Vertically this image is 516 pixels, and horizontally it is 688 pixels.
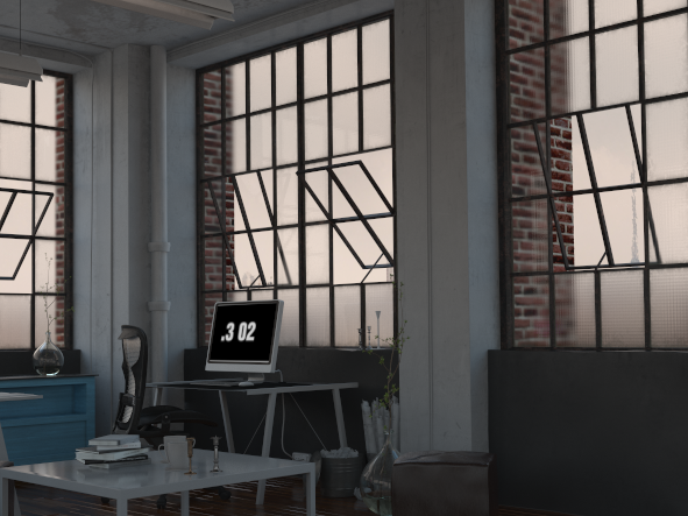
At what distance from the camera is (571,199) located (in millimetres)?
5918

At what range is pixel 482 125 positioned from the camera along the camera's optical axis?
20.3 ft

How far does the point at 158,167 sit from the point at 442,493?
4.16m

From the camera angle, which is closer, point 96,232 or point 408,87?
point 408,87

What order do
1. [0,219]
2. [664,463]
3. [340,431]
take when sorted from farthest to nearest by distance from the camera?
[0,219], [340,431], [664,463]

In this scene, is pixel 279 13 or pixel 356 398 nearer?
pixel 356 398

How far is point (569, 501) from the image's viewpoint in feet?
18.5

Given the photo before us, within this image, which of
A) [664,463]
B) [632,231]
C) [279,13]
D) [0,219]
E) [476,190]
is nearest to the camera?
[664,463]

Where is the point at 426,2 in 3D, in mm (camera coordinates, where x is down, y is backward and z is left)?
(-1556, -6331, -506)

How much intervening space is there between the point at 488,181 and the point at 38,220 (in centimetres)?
388

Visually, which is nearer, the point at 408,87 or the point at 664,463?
the point at 664,463

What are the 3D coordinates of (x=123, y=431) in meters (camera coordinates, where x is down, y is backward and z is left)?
(1.05, -6.26, 1.33)

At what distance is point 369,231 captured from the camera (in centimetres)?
715

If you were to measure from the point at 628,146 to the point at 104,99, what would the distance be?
443 cm

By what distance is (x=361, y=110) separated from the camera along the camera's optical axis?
7.16m

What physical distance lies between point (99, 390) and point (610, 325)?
4.28 m

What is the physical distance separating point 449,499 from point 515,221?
6.54 ft

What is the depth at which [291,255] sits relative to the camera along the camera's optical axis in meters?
7.62

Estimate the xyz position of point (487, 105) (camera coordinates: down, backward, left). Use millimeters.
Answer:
(-919, -6221, -864)

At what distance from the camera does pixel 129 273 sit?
313 inches

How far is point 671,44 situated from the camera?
5496 millimetres

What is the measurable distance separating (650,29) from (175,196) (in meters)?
4.11

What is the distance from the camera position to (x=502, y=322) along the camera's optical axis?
618 cm
